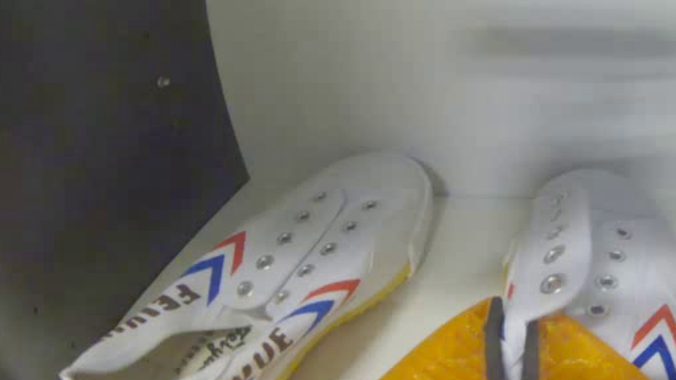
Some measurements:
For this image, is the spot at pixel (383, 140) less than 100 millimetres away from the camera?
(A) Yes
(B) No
B
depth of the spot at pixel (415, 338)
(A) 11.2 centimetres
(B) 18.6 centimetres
B
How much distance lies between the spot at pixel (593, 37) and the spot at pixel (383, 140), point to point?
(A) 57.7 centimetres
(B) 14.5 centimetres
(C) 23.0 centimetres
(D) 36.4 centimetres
B
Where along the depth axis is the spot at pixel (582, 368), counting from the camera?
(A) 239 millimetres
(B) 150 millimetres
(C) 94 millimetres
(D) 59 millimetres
C
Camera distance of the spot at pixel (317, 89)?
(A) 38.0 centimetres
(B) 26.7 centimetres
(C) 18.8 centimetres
B
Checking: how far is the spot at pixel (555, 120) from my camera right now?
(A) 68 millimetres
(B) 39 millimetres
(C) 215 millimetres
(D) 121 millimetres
C
